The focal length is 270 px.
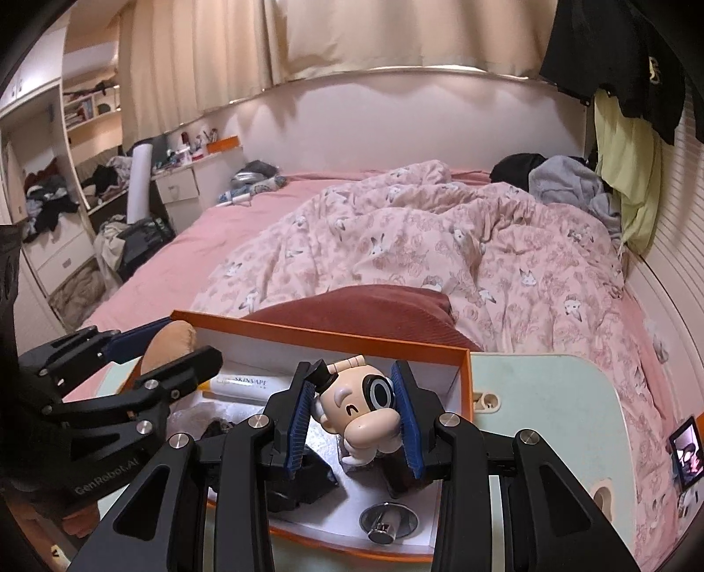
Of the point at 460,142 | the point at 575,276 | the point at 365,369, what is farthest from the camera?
the point at 460,142

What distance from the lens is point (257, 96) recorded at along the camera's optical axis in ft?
3.65

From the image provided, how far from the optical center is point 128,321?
619mm

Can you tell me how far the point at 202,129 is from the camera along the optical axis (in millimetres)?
1311

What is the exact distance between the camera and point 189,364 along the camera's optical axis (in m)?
0.12

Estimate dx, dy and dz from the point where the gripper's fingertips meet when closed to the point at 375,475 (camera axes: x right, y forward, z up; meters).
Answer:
(0.016, 0.032, -0.088)

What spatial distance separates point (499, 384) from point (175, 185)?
1611 millimetres

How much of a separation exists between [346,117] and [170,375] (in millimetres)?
1357

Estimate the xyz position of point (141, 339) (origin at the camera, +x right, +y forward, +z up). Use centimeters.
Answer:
(-13.6, 13.5, -2.6)

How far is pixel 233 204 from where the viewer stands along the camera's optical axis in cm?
123.7

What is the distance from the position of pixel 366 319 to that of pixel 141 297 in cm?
83.5

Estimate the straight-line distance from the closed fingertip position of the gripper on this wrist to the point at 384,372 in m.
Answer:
0.06

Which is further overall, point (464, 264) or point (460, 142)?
point (460, 142)

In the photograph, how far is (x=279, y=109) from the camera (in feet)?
3.76

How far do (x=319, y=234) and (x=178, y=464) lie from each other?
771mm

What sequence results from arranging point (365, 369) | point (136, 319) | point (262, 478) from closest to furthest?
point (262, 478) < point (365, 369) < point (136, 319)

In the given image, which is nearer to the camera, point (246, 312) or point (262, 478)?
point (262, 478)

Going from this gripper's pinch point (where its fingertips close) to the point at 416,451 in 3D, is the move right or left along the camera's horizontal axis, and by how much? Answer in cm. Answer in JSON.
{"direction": "right", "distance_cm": 1.7}

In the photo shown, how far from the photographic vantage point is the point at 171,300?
2.222ft

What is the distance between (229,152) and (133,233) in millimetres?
755

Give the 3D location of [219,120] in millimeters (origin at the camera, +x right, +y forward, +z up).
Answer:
(-811, 1250, 1098)

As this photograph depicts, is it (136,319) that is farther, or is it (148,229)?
(148,229)

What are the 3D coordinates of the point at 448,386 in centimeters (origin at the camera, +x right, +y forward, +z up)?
(7.0, 18.1, -6.3)

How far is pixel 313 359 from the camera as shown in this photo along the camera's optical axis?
19.4cm

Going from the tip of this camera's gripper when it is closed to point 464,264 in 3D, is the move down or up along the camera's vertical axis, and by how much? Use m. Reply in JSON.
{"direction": "up", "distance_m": 0.100}

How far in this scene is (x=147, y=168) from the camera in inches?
44.84

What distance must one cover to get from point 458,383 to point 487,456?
0.10 metres
